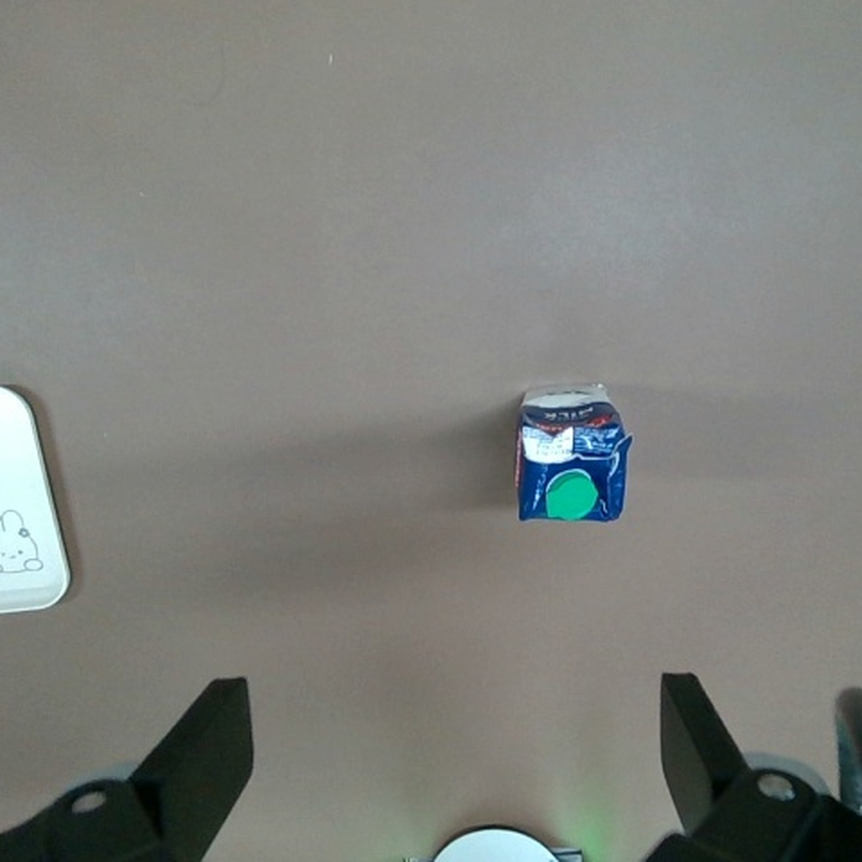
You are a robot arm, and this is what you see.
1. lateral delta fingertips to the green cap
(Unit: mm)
right by 59 mm
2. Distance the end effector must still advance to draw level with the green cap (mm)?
284 mm
